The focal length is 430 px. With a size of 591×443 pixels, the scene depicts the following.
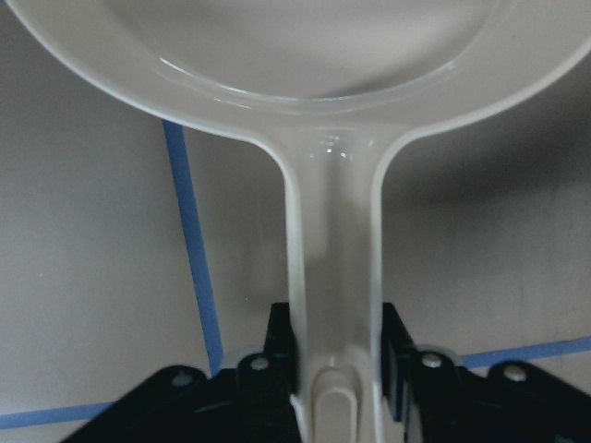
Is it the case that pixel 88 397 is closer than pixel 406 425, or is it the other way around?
pixel 406 425

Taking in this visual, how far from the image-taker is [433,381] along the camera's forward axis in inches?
3.97

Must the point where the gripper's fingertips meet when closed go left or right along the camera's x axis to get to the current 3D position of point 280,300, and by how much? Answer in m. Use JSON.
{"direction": "left", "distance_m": 0.025}

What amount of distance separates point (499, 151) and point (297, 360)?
172 millimetres

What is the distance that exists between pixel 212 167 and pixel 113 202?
6.0 cm

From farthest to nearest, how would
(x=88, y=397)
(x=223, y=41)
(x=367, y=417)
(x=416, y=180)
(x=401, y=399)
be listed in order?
(x=88, y=397)
(x=416, y=180)
(x=223, y=41)
(x=367, y=417)
(x=401, y=399)

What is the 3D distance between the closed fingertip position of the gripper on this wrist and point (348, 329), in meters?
0.012

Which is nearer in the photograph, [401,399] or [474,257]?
[401,399]

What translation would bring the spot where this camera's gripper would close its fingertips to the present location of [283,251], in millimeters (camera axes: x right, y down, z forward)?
(-23, -21, 92)

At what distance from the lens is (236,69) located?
0.187 metres

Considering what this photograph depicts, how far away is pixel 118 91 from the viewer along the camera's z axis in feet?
0.445

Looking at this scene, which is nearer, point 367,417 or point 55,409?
point 367,417

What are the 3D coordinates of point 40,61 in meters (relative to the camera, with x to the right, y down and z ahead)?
(-0.138, -0.084, 0.226)

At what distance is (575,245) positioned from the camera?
0.839ft

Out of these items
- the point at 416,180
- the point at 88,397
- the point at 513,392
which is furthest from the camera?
the point at 88,397

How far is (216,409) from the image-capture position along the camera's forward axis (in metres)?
0.102

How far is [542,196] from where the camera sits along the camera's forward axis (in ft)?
0.816

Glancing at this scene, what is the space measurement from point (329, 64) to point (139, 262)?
154 mm

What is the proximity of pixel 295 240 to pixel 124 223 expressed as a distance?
14.3 centimetres

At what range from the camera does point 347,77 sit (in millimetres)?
191

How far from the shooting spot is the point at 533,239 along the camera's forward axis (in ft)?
0.834

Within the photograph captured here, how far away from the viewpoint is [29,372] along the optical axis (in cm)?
26.4

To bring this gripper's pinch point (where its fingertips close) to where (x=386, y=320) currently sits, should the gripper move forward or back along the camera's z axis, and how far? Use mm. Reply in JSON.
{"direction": "back", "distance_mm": 19}

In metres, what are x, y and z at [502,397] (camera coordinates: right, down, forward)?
(0.047, 0.041, 0.101)

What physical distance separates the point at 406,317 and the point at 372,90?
14.0 cm

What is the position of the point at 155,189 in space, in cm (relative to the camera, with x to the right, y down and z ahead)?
(-8.3, -1.7, 24.2)

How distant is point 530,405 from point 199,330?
0.664 feet
